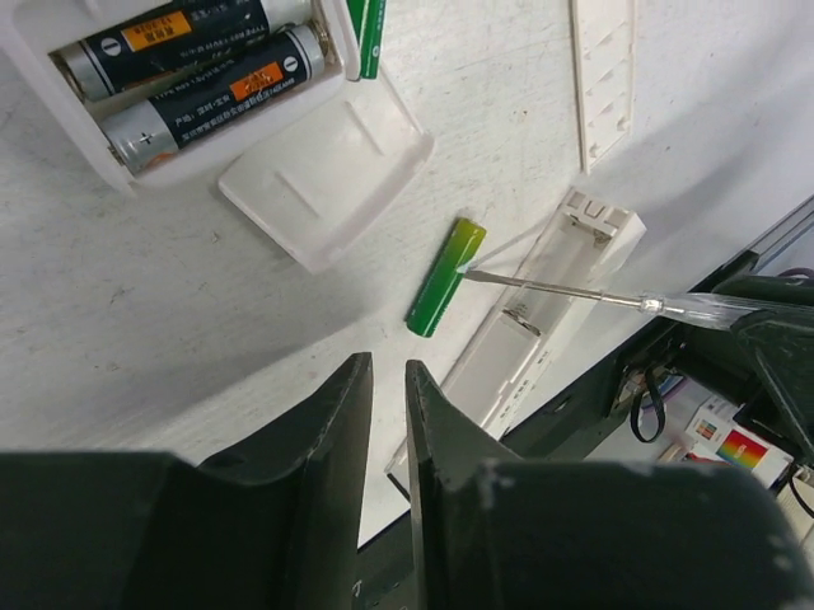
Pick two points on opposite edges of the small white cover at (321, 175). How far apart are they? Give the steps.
True span ≈ 4.8 cm
Edges: (265, 232), (399, 98)
Span in the image = √((399 − 265)² + (232 − 98)²) = 190 px
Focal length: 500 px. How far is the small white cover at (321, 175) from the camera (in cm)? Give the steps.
Depth = focal length × true span ÷ span in the image = 500 × 4.8 ÷ 190 = 12.6 cm
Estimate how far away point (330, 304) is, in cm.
15.2
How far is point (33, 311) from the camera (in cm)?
10.1
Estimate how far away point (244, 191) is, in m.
0.115
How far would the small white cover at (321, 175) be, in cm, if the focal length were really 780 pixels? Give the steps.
Depth = focal length × true span ÷ span in the image = 780 × 4.8 ÷ 190 = 19.7 cm
